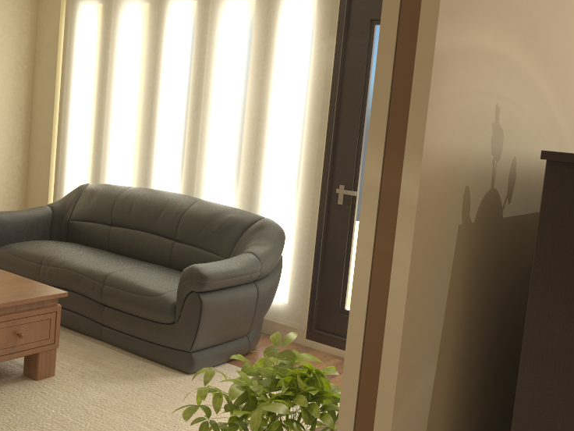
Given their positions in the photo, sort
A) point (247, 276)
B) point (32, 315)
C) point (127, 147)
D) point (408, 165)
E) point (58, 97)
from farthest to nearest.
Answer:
point (58, 97)
point (127, 147)
point (247, 276)
point (32, 315)
point (408, 165)

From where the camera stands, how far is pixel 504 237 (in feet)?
5.39

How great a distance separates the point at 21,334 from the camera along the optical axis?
3593 mm

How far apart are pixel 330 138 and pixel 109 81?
89.0 inches

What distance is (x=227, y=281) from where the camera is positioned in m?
4.13

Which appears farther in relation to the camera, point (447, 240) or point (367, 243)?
point (447, 240)

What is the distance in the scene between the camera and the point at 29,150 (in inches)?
259

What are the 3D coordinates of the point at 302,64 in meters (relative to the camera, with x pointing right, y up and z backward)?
(0.10, 1.04, -4.73)

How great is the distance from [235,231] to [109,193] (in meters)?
1.30

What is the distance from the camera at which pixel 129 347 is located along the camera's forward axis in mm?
4336

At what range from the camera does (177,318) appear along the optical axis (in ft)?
13.4

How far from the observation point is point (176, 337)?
13.4 ft

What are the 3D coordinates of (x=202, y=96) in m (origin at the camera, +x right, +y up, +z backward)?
(-0.65, 0.91, -5.26)

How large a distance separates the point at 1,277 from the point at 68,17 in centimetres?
304

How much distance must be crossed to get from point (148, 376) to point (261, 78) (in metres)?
2.21

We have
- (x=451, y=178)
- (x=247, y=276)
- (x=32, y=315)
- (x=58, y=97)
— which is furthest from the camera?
(x=58, y=97)

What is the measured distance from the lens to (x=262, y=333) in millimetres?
5027

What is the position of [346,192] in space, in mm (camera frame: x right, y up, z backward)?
(395, 153, -4574)

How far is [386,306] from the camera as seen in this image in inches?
49.3

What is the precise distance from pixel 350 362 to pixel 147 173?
4.56m

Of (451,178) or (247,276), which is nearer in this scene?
(451,178)

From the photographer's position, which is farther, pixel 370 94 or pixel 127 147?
pixel 127 147

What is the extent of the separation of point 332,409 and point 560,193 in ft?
2.45
